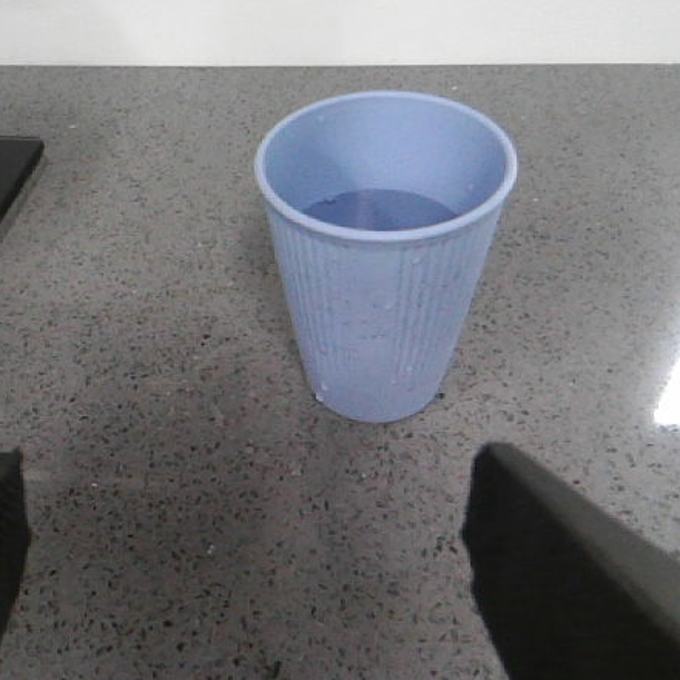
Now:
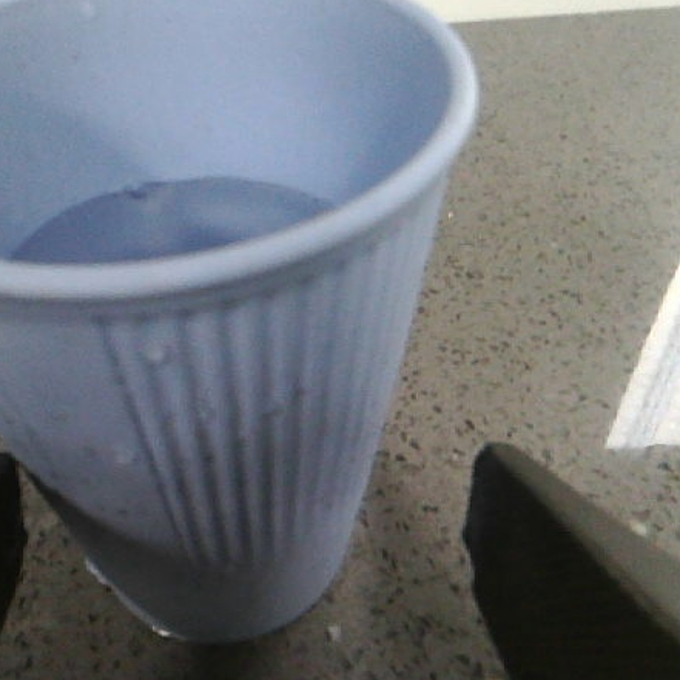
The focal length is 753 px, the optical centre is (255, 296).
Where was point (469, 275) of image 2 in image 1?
[540, 239]
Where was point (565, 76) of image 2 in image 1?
[634, 111]
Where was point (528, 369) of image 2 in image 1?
[565, 294]
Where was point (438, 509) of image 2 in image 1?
[500, 355]
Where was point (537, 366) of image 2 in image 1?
[571, 293]
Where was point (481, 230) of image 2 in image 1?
[553, 213]
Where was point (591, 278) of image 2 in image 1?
[617, 247]
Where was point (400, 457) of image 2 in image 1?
[482, 330]
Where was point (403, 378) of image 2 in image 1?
[490, 292]
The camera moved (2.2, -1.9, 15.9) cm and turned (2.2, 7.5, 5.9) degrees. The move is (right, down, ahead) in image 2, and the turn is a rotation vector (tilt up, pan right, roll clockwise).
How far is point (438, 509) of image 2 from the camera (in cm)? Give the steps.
Match in image 1: (500, 355)
Lens distortion: small
Without the rotation = (500, 355) rotated by (-2.2, -7.5, -5.9) degrees = (402, 362)
Parallax in y = 362 - 509 = -147 px
Pixels from centre = 362 - 296 = 66 px
Depth = (focal length * move down - pixels from centre * move ahead) / parallax = (753 * (-1.9) - 66 * 15.9) / (-147) = (-1430.7 - 1049.4) / (-147) = -2480.1 / (-147) = 16.9 cm
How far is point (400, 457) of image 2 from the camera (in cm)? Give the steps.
Match in image 1: (482, 330)
Lens distortion: small
Without the rotation = (482, 330) rotated by (-2.2, -7.5, -5.9) degrees = (382, 340)
Parallax in y = 340 - 457 = -117 px
Pixels from centre = 340 - 296 = 44 px
Depth = (focal length * move down - pixels from centre * move ahead) / parallax = (753 * (-1.9) - 44 * 15.9) / (-117) = (-1430.7 - 699.6) / (-117) = -2130.3 / (-117) = 18.2 cm
